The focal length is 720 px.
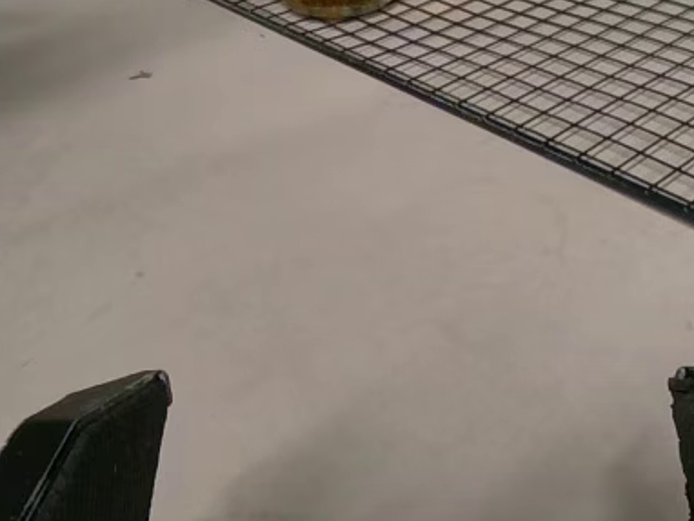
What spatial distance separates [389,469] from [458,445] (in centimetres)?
1.5

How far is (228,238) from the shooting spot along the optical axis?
20.2 centimetres

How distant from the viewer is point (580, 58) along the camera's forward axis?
266 mm

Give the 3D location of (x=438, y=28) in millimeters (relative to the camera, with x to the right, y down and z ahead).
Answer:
(38, -95, 301)

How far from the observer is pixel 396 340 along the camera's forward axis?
0.165 m

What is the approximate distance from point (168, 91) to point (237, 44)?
0.046 meters

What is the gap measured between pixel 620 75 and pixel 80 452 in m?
0.234

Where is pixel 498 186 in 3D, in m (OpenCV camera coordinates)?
(0.044, -0.021, 0.208)

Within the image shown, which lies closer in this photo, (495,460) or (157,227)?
(495,460)

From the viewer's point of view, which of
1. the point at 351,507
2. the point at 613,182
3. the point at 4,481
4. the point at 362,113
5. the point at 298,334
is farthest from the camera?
the point at 362,113

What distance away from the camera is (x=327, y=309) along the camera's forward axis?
17.6 cm

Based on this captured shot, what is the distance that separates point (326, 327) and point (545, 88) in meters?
0.132

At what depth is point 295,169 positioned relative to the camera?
226 millimetres

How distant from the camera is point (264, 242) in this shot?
0.652 ft

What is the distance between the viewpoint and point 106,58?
0.306m

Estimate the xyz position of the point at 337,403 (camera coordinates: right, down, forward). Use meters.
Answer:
(-0.002, 0.031, 0.153)

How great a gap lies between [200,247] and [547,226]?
0.094 m

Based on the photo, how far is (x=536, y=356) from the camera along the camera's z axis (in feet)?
0.519

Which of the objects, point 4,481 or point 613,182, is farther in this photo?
point 613,182

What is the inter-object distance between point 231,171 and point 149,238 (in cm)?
3.8

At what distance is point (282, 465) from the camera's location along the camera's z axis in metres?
0.142

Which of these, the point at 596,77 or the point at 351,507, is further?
the point at 596,77

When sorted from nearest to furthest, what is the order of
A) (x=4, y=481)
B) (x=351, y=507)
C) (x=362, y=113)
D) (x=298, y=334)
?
(x=4, y=481) → (x=351, y=507) → (x=298, y=334) → (x=362, y=113)
